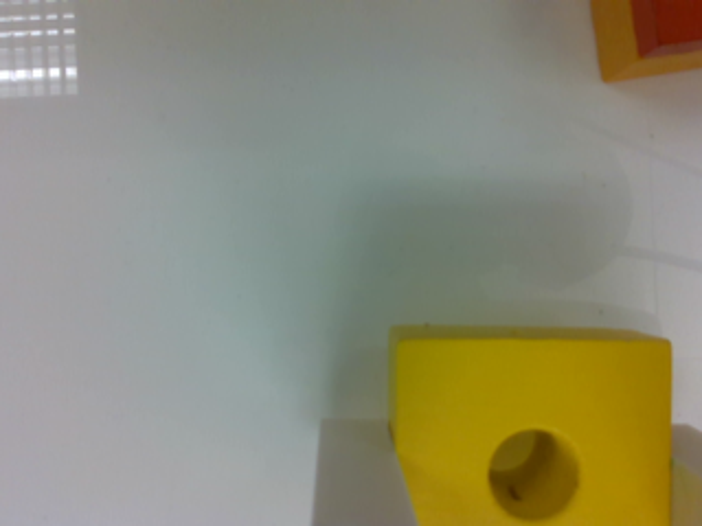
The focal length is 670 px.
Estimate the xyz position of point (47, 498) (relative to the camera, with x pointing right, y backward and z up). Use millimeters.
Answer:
(-71, -159, -56)

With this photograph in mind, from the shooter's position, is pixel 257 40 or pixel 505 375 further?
pixel 257 40

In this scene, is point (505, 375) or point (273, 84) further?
point (273, 84)

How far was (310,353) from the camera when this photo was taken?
15.8 centimetres

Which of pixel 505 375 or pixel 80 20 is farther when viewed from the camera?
pixel 80 20

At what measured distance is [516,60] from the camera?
0.510 feet

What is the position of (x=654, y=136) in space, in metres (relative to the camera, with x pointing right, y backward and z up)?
(0.070, -0.156, 0.029)

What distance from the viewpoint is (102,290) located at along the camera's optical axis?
157 mm

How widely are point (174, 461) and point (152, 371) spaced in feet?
0.071

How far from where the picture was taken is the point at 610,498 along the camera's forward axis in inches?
4.85

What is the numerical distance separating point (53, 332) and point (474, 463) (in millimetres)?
100

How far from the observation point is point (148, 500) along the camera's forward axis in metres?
0.159

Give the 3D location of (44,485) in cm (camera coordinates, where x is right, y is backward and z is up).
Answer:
(-7.2, -15.8, -5.2)

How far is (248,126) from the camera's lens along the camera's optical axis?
0.511ft

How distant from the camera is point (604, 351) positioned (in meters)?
0.121

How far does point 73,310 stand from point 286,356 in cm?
5.0

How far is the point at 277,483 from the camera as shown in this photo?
159mm

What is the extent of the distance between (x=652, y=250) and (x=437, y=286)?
0.165ft

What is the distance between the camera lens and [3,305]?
0.515 ft

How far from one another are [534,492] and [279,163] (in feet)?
0.292

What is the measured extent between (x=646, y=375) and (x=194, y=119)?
0.109 m
